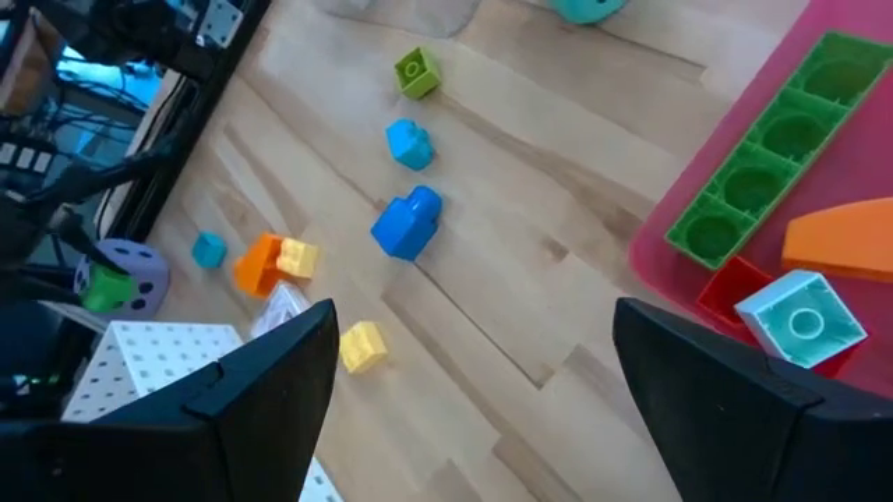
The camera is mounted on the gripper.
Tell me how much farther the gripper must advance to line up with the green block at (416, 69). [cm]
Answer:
33.2
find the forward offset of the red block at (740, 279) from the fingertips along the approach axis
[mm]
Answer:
109
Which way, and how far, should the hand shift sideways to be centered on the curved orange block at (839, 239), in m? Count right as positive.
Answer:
0.174
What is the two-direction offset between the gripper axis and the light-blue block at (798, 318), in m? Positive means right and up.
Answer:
[0.120, -0.026]
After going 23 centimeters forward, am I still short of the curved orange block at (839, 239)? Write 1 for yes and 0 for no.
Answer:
0
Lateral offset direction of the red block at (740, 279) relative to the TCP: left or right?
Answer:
right
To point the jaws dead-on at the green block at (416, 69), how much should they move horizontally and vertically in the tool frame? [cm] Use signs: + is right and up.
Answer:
[-3.6, 6.4]
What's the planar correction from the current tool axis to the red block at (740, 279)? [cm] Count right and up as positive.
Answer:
[13.7, -3.7]
